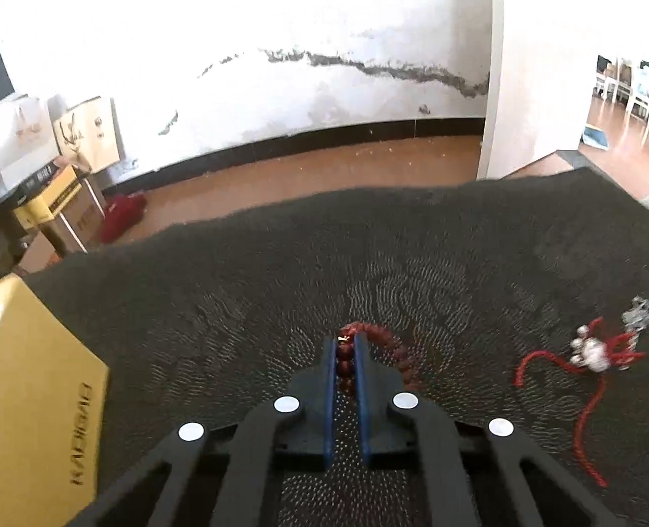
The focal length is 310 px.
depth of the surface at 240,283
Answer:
24 cm.
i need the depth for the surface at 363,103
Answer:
128 cm.
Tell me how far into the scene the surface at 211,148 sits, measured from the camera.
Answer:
132 cm.
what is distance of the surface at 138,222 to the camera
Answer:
120 cm.
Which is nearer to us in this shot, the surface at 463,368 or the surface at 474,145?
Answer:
The surface at 463,368.
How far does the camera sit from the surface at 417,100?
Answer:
128 cm.
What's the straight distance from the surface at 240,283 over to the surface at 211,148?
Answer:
132 cm.
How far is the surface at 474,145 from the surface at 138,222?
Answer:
166 cm.
